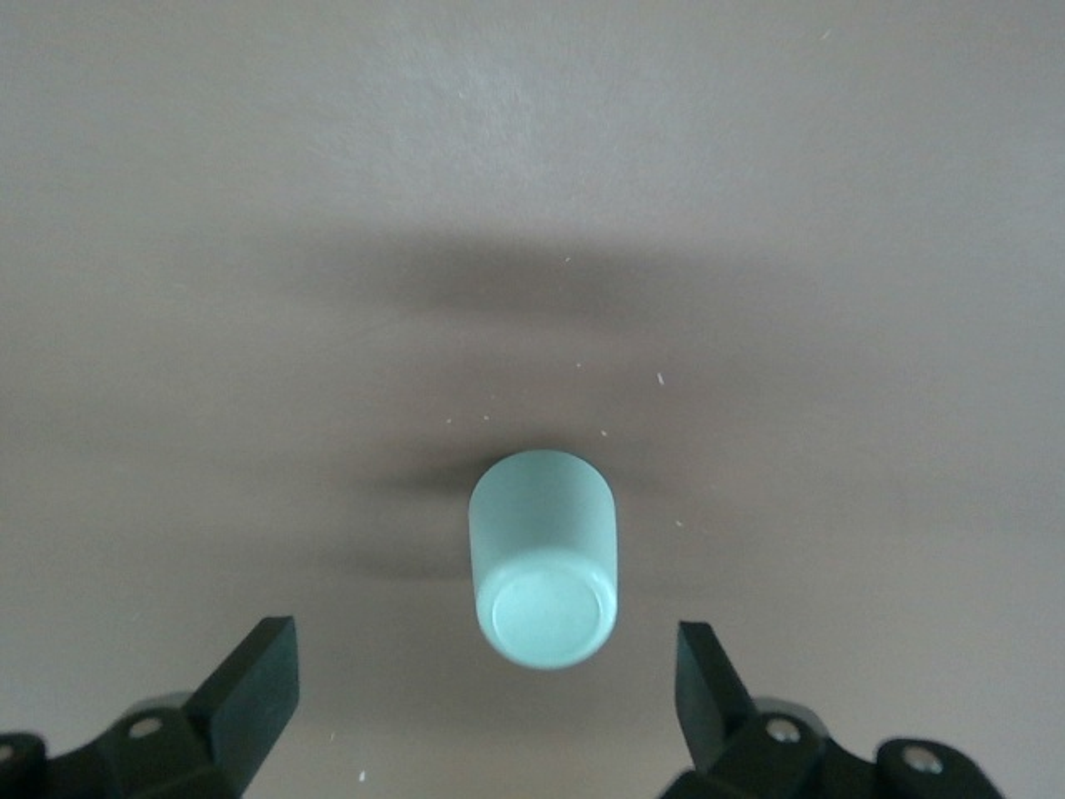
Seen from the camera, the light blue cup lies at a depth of 27.9cm.
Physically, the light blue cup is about 10.0cm in length.
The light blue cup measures 6.1cm across.
